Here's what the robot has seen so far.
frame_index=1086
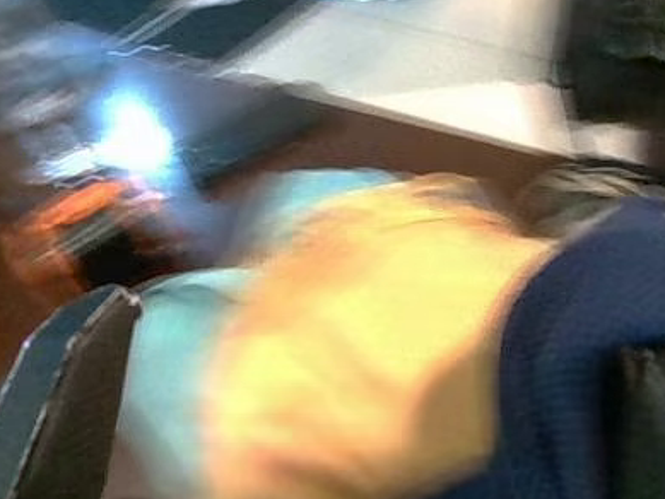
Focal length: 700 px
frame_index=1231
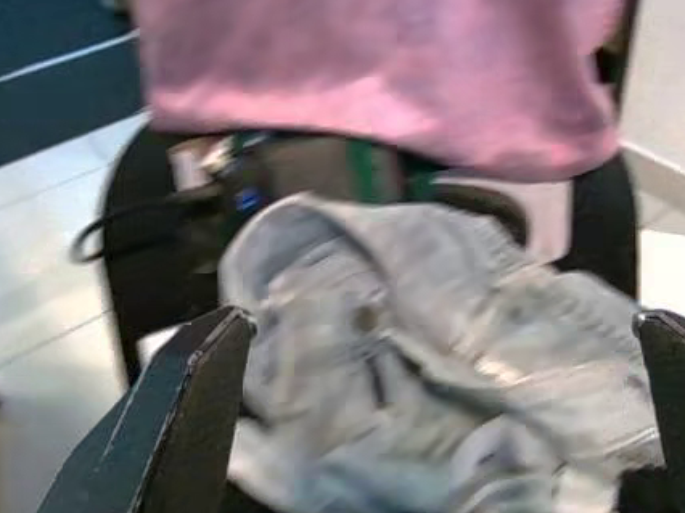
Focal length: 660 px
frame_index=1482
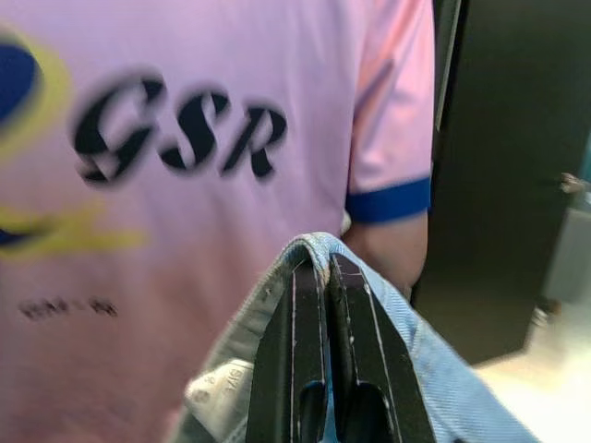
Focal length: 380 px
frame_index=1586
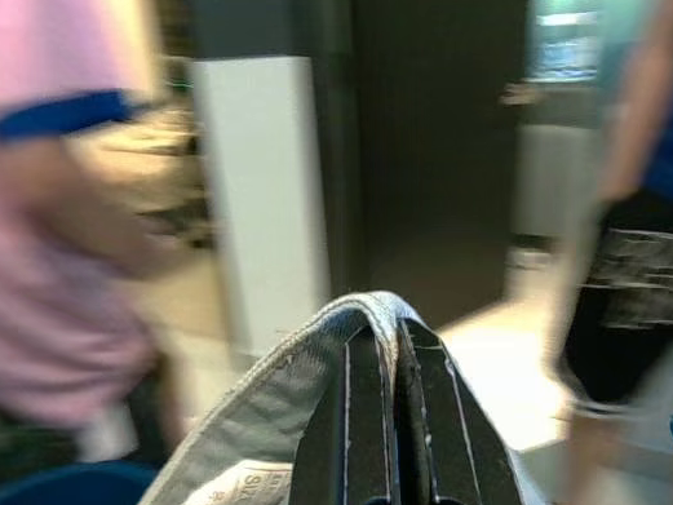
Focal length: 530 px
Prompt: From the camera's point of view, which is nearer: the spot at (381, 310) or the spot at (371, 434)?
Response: spot at (371, 434)

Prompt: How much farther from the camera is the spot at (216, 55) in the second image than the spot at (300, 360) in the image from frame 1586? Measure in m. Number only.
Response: 0.375

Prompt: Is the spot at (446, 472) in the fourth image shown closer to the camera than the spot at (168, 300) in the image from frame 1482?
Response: yep

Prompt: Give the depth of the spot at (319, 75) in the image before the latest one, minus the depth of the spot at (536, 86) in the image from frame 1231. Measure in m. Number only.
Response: -0.167

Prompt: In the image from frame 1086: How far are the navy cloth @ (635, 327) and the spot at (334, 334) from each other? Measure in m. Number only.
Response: 0.144

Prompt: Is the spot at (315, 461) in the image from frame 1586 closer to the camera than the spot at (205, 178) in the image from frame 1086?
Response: yep

